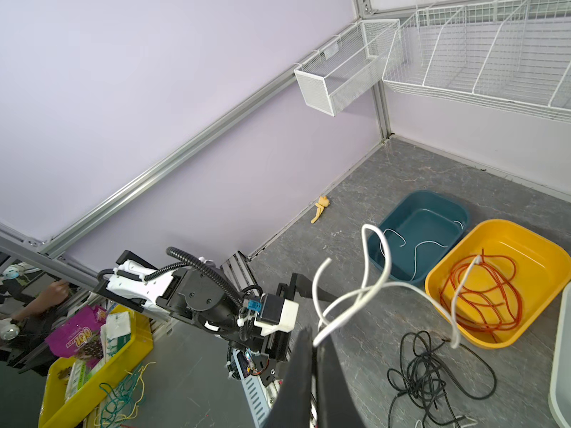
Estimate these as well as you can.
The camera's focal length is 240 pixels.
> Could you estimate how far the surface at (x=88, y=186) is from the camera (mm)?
611mm
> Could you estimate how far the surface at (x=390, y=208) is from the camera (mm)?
703mm
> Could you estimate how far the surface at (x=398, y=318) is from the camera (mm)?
525mm
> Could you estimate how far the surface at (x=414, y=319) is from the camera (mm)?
508mm
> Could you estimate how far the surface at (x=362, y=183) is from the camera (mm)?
822mm
